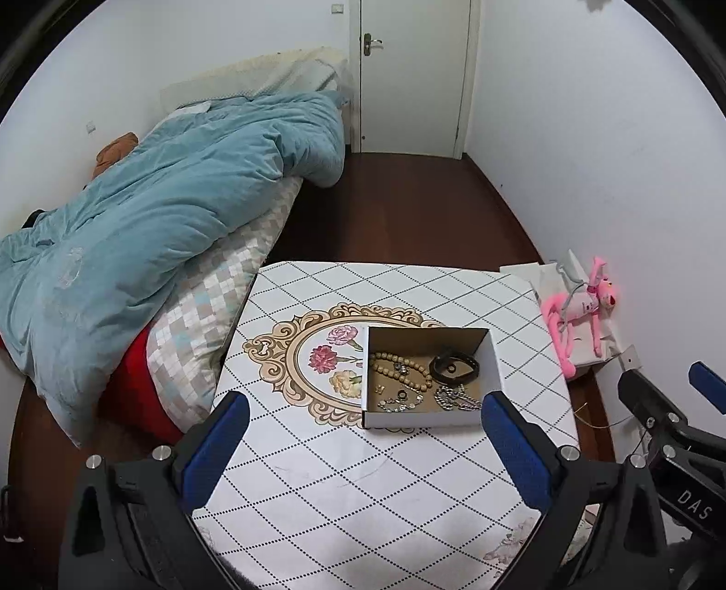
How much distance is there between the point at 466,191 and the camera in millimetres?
1741

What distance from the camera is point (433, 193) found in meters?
1.680

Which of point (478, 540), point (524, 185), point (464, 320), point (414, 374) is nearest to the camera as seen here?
point (478, 540)

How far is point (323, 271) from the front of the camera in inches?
21.44

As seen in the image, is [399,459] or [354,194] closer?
[399,459]

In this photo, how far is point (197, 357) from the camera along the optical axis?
15.70 inches

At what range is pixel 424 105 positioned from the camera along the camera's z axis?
1808mm

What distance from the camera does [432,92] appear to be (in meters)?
1.713

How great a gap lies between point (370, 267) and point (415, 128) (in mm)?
1960

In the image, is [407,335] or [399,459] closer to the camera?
[399,459]

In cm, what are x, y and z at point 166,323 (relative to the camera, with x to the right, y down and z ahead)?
(-33.7, 4.3, 39.7)

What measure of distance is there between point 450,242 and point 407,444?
3.842ft

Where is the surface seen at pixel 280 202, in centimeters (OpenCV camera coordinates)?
(-23.6, -26.6, 75.4)

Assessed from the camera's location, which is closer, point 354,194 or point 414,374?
point 414,374

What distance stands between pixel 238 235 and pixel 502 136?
1642 millimetres

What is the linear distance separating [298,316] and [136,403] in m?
0.376

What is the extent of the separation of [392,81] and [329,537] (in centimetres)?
238.9

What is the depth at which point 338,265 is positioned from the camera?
55.4cm

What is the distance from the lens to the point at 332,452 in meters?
0.322

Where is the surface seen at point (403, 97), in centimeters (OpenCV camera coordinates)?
(31.0, -151.9, 177.0)

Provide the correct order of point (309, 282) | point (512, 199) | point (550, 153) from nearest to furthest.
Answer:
1. point (309, 282)
2. point (550, 153)
3. point (512, 199)

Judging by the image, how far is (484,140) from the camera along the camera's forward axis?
1.686 metres

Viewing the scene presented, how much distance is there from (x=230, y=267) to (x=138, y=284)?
20.4 cm
